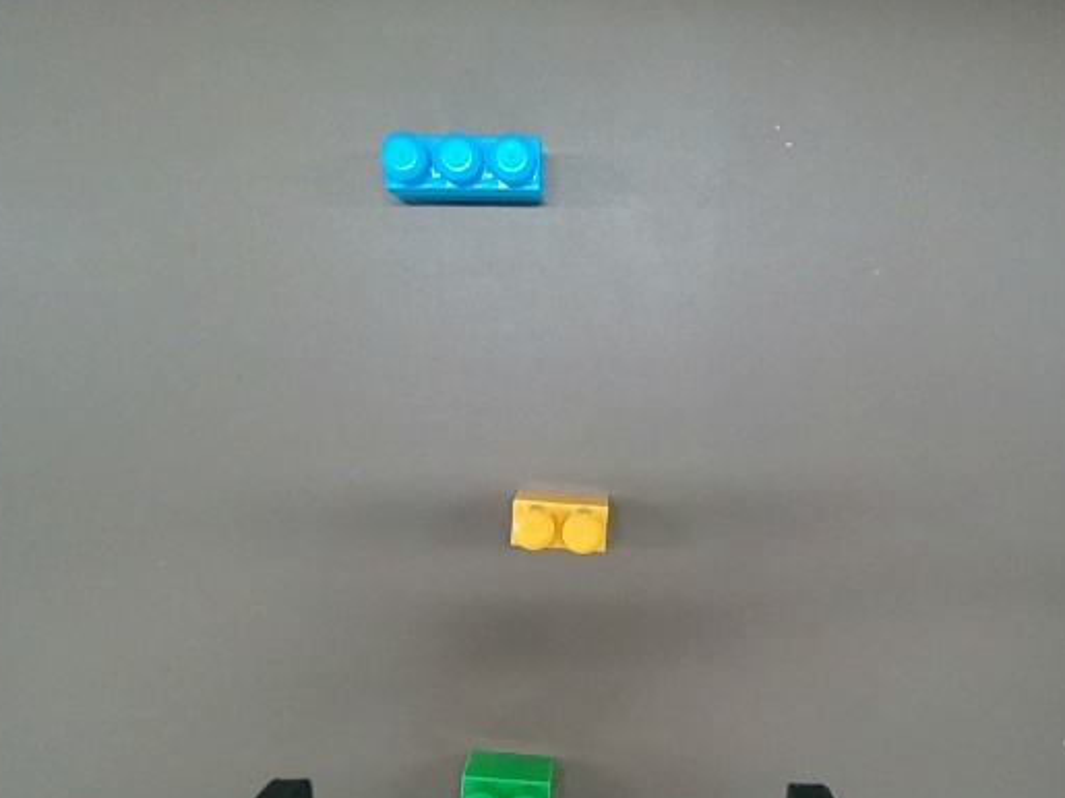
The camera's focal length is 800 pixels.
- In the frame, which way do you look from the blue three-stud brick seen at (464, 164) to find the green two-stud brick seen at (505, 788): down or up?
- Down.
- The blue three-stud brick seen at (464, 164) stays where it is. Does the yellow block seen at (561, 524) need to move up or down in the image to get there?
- Up.
